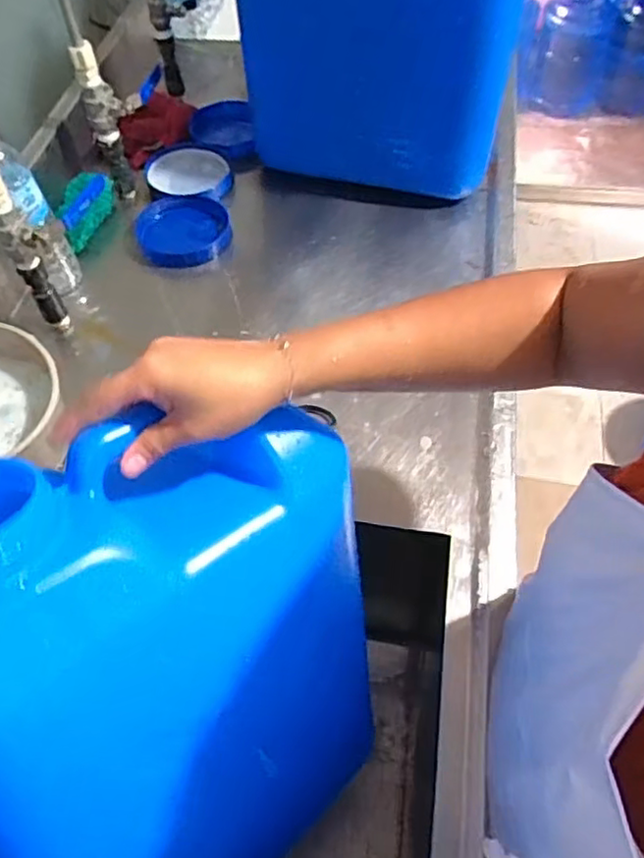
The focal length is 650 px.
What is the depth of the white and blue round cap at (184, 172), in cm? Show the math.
Edge pixels: (145, 169), (233, 176)
Actual size: about 12.4 cm
Size in the image = sqrt((233 - 145)^2 + (176 - 169)^2) = 88 px
Distance from the camera = focal length * actual size / size in the image = 650 * 12.4 / 88 = 91.6 cm
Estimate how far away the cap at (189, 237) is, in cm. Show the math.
Edge pixels: (133, 232), (232, 232)
Actual size: about 12.9 cm
Size in the image = 232 - 133 = 99 px
Distance from the camera = focal length * actual size / size in the image = 650 * 12.9 / 99 = 84.7 cm
